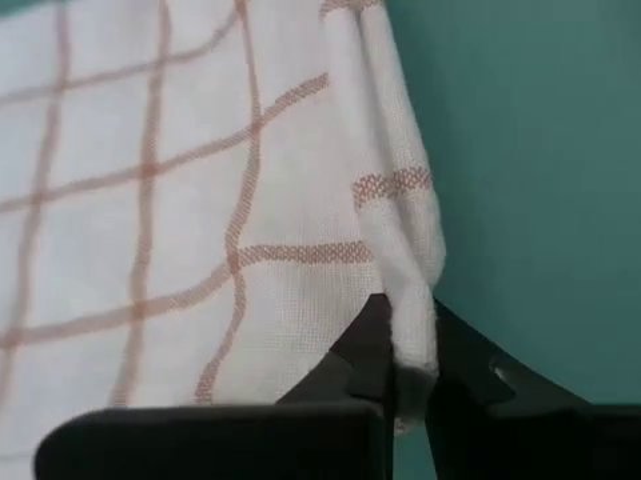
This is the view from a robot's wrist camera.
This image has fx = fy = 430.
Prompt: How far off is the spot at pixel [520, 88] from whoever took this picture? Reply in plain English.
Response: Approximately 17.8 centimetres.

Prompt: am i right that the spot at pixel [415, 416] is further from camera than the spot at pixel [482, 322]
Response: no

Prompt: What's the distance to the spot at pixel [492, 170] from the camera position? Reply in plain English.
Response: 16.6 centimetres.

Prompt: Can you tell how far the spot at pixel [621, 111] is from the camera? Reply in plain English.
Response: It's 16.0 centimetres away.

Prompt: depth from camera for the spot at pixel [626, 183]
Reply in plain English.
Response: The camera is 14.8 centimetres from the spot at pixel [626, 183].

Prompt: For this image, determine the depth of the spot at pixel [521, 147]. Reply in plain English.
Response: The spot at pixel [521, 147] sits about 16.7 centimetres away.

